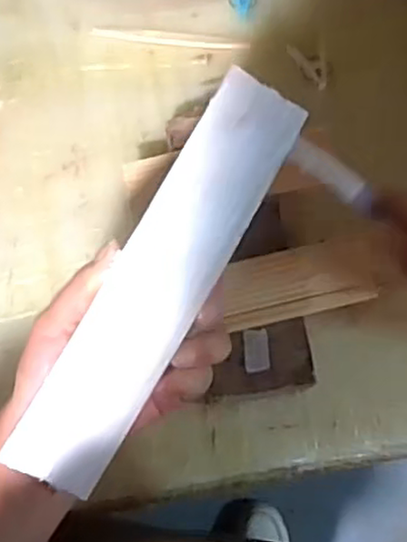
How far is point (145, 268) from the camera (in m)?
0.348
